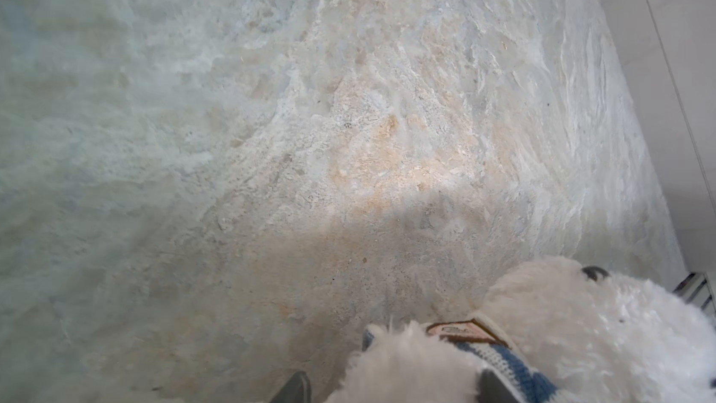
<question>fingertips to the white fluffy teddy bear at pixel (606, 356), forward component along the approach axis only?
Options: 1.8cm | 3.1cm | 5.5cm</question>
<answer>1.8cm</answer>
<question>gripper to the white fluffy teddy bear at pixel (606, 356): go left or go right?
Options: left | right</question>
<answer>right</answer>
